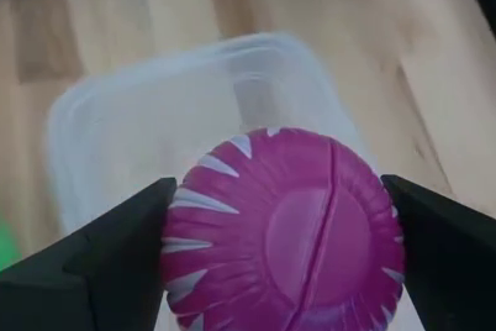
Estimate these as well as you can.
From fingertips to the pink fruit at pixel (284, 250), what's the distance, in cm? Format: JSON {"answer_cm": 3.3}
